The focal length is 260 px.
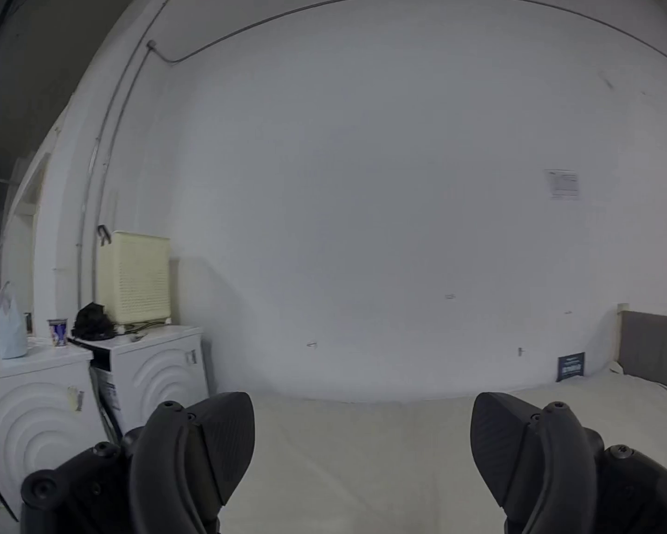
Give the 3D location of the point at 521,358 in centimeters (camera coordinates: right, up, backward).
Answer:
(85.8, -42.0, -96.2)

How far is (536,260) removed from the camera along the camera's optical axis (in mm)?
974

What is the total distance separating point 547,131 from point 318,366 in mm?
1713

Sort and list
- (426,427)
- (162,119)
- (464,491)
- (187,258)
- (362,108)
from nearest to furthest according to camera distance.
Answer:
(464,491)
(426,427)
(362,108)
(187,258)
(162,119)

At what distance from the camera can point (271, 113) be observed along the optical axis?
1375 millimetres

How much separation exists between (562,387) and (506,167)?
107.7 centimetres

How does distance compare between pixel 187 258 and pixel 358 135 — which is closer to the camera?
pixel 358 135

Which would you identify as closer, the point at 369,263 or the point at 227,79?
the point at 369,263

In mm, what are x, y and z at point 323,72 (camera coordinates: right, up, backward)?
(-87, 1161, -1310)

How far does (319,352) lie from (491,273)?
0.879 meters

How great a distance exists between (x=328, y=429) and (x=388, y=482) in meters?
0.354

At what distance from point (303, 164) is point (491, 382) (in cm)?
140.9

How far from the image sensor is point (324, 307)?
1222 millimetres

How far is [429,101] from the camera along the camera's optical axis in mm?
1140

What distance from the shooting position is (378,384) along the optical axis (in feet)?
3.695

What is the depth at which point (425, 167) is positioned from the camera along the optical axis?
44.62 inches

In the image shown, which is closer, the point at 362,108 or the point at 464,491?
the point at 464,491

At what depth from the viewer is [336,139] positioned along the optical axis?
1.257m

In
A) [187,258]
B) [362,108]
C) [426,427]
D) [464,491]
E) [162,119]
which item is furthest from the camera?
[162,119]

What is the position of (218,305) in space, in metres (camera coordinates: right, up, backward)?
(-0.643, -0.207, -1.387)

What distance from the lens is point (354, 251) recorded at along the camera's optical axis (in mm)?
1201

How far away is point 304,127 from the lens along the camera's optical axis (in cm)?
131.0

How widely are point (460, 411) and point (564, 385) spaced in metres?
0.550
